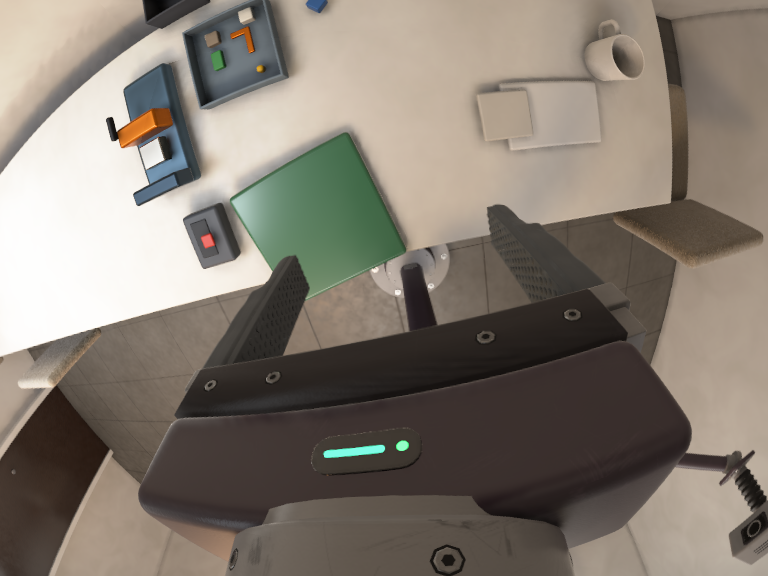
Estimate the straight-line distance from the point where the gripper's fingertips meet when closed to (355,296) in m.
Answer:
1.392

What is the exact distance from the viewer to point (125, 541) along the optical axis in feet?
6.964

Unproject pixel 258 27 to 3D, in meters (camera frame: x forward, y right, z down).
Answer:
(0.431, -0.226, -0.469)

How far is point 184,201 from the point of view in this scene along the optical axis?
0.587 metres

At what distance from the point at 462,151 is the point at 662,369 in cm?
238.1

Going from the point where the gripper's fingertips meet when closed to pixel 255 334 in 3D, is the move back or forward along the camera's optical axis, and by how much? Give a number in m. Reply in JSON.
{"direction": "back", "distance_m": 0.060}

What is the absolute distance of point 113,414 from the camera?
6.909 ft

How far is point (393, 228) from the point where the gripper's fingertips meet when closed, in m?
0.437

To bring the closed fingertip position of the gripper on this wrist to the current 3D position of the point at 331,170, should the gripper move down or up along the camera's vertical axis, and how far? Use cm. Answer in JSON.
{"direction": "up", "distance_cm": 18.6}

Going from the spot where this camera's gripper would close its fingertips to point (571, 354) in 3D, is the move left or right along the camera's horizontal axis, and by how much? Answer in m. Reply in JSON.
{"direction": "right", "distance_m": 0.031}

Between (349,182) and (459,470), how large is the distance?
0.571 metres

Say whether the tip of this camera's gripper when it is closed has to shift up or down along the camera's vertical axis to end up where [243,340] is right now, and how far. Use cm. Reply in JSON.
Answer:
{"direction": "down", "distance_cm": 4.2}

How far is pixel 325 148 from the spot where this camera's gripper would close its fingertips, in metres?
0.429

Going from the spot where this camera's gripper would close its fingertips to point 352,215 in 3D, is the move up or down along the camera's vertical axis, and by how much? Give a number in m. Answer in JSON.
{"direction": "up", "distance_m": 0.111}

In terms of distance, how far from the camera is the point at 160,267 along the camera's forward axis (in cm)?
65.5

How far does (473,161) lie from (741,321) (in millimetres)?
1802

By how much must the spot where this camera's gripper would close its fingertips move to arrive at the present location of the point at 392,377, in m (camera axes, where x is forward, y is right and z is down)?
(-0.119, -0.004, 0.040)

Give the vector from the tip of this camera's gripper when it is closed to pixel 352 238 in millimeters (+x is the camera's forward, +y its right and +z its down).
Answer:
(429, -65, -71)

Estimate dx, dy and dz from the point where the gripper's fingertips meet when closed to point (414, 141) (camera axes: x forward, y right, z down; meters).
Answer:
(0.368, 0.050, -0.242)

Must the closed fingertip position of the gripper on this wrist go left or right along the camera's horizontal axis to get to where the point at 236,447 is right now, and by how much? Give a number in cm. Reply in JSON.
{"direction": "left", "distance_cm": 3.5}
